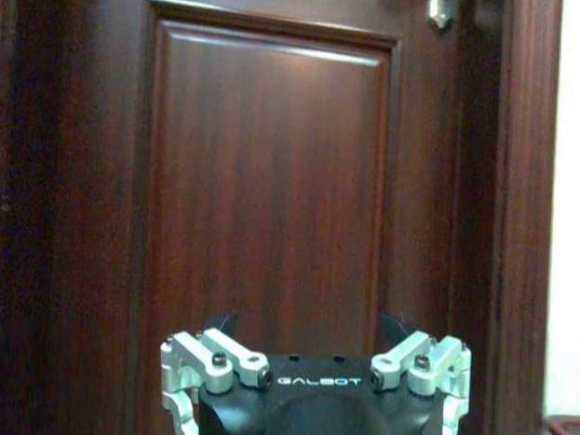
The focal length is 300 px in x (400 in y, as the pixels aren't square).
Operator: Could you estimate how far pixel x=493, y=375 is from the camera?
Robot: approx. 17.5 inches
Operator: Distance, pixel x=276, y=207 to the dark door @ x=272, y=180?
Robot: approx. 1.4 inches
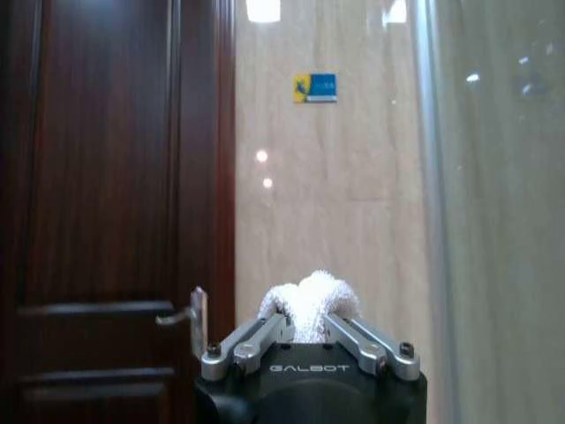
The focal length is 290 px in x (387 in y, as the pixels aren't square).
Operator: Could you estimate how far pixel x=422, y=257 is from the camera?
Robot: approx. 30.2 inches
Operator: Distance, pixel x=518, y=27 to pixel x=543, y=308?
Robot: approx. 24.8 inches
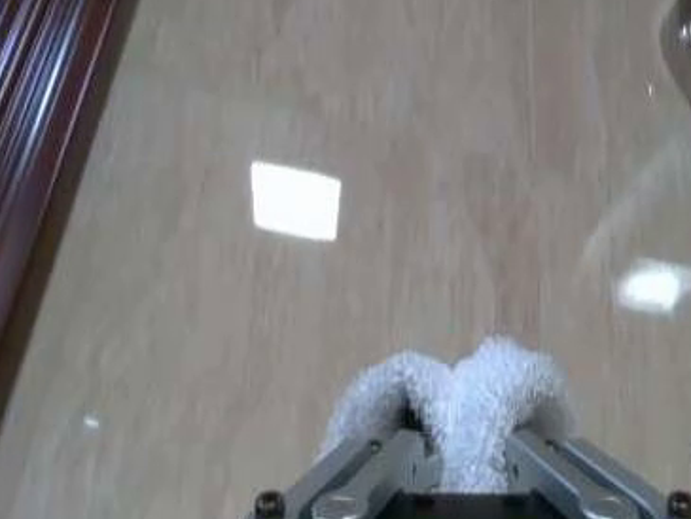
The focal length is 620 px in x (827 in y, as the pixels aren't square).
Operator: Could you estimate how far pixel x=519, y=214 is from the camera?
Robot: approx. 14.6 inches
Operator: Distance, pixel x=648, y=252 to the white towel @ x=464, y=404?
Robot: approx. 9.8 inches
